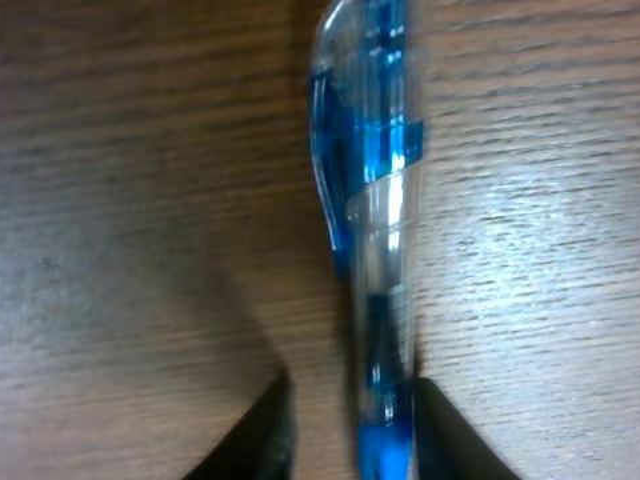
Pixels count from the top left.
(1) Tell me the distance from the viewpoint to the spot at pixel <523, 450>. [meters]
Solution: About 0.110 metres from the camera.
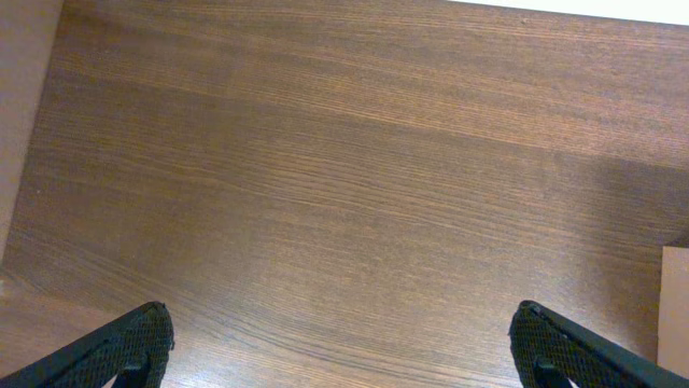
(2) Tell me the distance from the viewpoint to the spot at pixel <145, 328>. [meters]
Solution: About 0.083 metres from the camera.
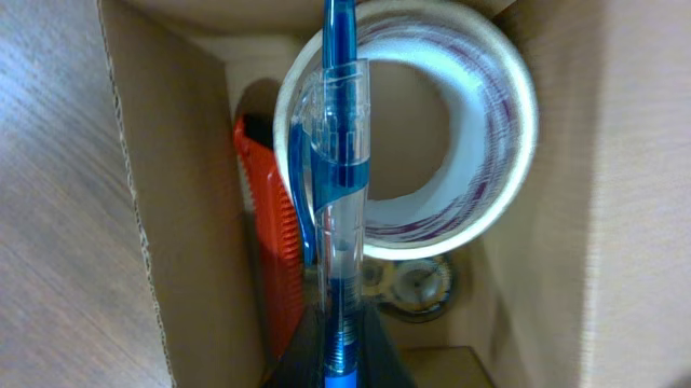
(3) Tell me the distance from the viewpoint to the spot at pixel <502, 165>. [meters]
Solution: About 0.134 metres from the camera.
